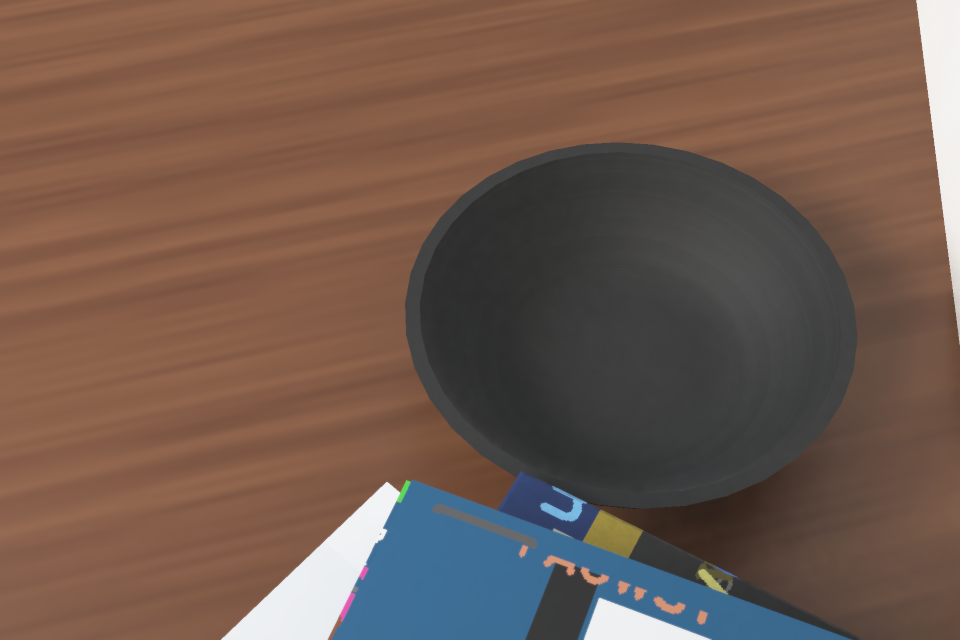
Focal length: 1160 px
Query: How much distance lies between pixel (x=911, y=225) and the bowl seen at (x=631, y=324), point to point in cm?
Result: 7.6
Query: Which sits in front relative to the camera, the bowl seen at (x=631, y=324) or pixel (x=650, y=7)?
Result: bowl seen at (x=631, y=324)
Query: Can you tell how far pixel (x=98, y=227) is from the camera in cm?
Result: 27.9
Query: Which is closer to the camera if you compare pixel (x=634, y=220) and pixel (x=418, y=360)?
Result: pixel (x=418, y=360)
